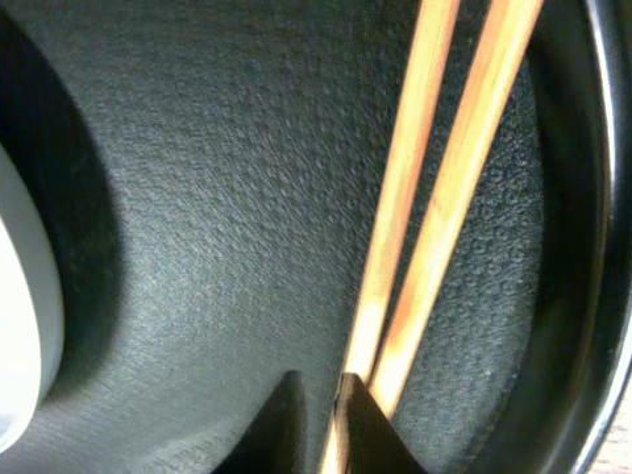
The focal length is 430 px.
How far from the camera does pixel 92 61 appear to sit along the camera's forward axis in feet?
0.409

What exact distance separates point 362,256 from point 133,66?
84 millimetres

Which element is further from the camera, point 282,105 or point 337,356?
point 337,356

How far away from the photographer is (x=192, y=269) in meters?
0.139

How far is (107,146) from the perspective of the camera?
0.437ft

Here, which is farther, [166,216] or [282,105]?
[166,216]

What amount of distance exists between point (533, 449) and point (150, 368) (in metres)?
0.130

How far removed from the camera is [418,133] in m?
0.098

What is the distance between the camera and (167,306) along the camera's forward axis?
148mm

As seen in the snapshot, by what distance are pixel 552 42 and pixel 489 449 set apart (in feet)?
0.364

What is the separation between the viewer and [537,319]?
4.35 inches

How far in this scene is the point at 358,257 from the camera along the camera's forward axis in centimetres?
12.0

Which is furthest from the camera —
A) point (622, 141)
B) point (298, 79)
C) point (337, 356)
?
point (337, 356)

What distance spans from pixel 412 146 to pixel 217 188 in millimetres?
59

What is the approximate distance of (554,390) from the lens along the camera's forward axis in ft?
0.351

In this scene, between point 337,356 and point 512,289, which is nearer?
point 512,289

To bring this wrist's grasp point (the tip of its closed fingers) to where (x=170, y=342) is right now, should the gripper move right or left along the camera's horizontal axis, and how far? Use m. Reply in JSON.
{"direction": "left", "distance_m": 0.053}

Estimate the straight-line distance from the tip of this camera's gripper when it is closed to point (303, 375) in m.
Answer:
0.047

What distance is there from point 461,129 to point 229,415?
0.413 feet

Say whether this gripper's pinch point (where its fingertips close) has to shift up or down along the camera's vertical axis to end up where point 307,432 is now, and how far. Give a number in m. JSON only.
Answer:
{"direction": "down", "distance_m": 0.033}

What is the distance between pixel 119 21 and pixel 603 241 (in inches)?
5.23

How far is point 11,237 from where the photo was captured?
0.425 feet

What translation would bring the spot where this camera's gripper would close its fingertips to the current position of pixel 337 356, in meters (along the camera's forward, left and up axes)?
(0.038, -0.006, -0.003)

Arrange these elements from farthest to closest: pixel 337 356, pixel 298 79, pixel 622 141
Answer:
pixel 337 356
pixel 298 79
pixel 622 141

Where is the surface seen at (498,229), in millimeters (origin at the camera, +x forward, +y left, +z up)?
(105, -45, 2)

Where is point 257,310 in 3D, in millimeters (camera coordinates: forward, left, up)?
(137, 19, -23)

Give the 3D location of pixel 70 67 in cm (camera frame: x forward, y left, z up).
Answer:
(12.8, 7.4, 5.1)
